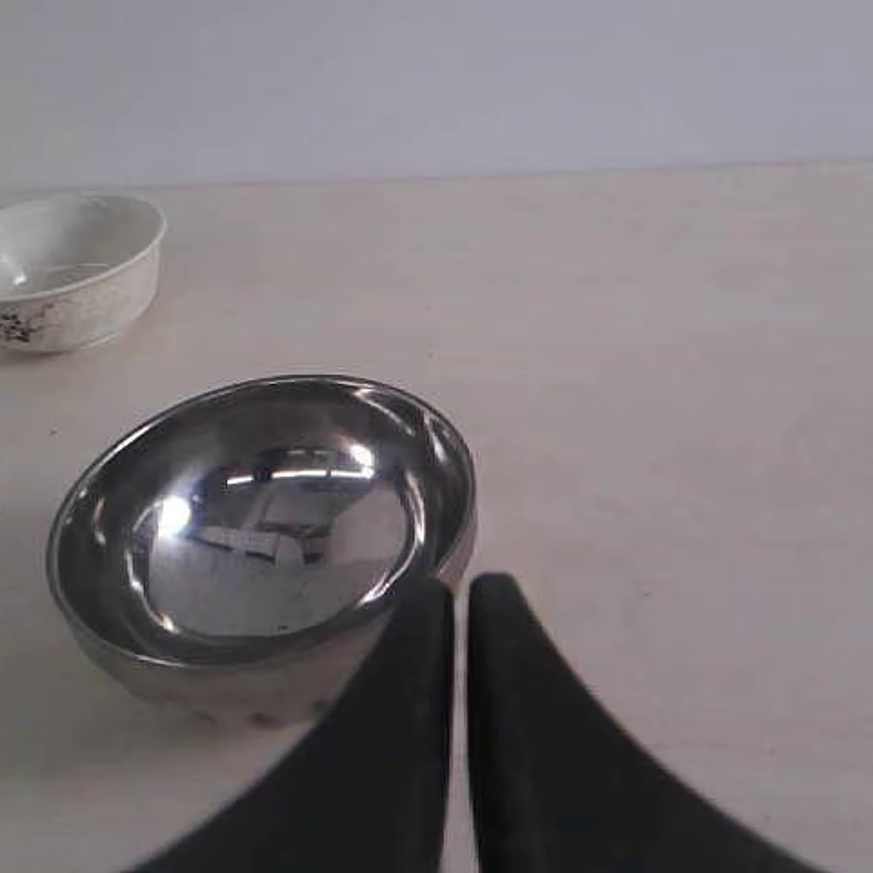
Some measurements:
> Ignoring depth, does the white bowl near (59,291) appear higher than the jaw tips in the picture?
Yes.
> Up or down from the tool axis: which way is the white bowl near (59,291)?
Shift down.
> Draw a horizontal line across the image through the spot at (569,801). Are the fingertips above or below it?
In the image, the fingertips are above the spot at (569,801).
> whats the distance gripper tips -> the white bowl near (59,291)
About 39.4 centimetres from the white bowl.
